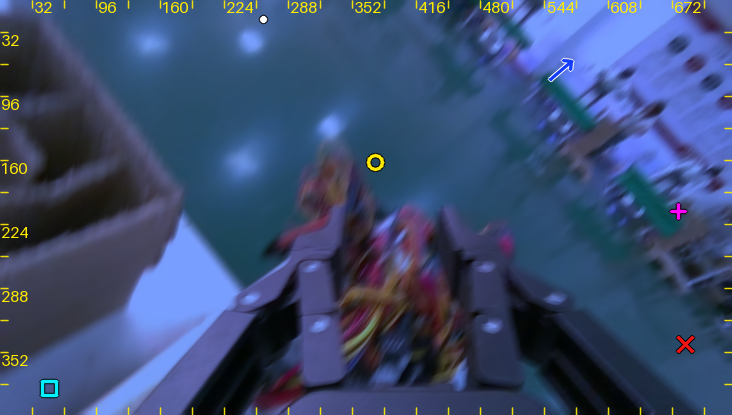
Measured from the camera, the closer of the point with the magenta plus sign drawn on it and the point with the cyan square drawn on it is the point with the cyan square drawn on it.
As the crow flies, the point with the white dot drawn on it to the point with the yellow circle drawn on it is 4ft.
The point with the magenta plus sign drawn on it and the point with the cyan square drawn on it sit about 18ft from each other.
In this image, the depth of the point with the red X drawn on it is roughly 12ft.
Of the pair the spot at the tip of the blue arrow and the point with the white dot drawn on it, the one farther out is the spot at the tip of the blue arrow.
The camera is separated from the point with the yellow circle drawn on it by 8ft.
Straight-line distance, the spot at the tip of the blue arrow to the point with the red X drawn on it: 11ft.
